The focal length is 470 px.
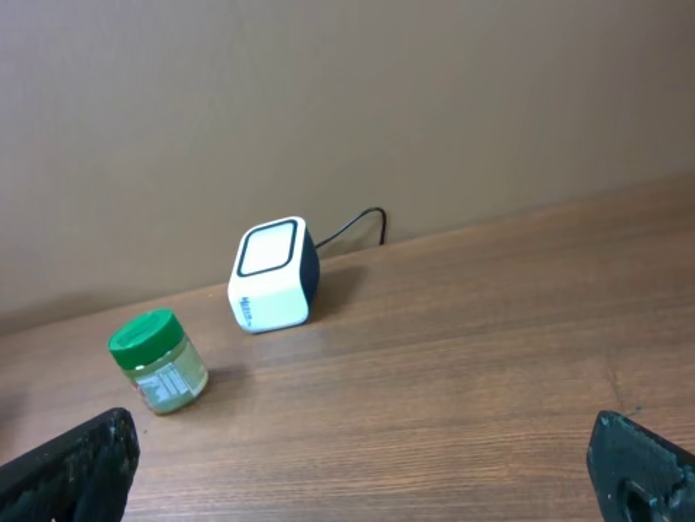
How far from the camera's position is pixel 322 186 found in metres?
0.631

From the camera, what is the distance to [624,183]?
558mm

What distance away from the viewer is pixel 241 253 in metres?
0.569

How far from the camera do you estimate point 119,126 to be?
64.2 centimetres

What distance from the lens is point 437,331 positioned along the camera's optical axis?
43.3 cm

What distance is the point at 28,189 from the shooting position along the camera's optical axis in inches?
28.16

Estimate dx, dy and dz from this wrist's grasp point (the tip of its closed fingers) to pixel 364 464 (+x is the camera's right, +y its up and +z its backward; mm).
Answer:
(9, -107, -231)

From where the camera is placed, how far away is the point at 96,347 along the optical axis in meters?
0.669

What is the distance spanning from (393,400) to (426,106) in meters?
0.355

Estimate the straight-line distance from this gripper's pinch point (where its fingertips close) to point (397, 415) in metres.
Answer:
0.277

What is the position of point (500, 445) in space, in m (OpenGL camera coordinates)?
(0.099, -0.120, -0.301)

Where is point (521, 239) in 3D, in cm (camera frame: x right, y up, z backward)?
(20.0, 2.4, -53.0)

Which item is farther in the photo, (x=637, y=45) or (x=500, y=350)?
(x=637, y=45)

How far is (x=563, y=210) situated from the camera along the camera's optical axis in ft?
1.828

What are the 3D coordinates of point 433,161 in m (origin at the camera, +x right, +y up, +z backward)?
(0.109, 0.125, -0.589)

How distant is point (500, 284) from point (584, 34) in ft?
0.947

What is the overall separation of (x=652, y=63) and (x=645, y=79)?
0.055ft

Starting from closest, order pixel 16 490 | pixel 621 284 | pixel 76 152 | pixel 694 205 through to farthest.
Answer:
1. pixel 16 490
2. pixel 621 284
3. pixel 694 205
4. pixel 76 152

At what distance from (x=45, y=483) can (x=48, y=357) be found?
747 millimetres

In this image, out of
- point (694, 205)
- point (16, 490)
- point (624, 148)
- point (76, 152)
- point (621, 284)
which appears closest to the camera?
point (16, 490)

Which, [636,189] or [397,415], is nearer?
[397,415]

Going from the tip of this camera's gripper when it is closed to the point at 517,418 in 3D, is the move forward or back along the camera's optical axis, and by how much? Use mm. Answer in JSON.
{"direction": "forward", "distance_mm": 221}

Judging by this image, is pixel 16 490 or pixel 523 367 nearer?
pixel 16 490

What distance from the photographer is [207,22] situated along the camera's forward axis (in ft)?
1.832

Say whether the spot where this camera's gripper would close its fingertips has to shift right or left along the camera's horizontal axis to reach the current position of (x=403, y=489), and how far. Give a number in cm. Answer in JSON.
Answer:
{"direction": "right", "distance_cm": 3.3}

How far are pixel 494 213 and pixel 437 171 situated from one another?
9.3 centimetres

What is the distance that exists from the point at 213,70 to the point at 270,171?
0.141 meters
